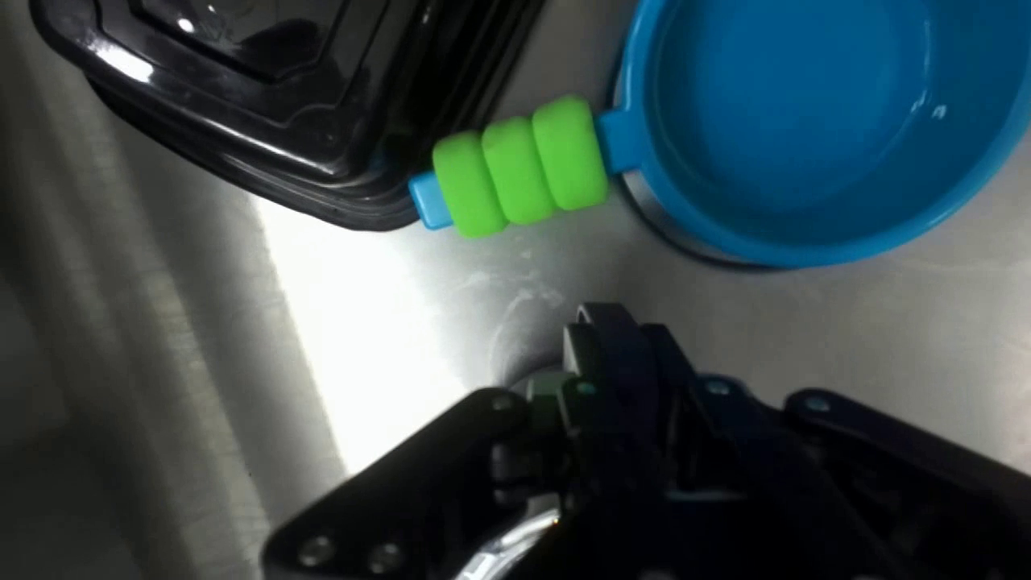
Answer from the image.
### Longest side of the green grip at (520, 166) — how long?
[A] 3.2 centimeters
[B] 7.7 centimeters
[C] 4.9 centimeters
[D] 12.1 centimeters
[C]

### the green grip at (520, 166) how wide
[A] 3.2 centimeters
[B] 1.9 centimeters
[A]

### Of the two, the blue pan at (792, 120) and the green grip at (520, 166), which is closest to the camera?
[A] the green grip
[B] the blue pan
[A]

